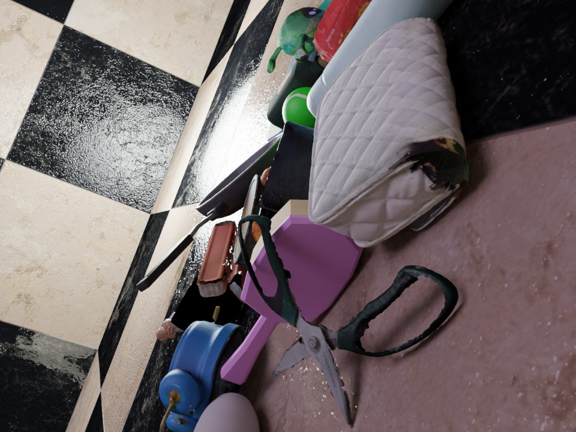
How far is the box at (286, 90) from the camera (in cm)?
92.4
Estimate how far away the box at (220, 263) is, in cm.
76.0
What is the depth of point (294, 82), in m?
0.767
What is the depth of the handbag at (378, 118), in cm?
48.1
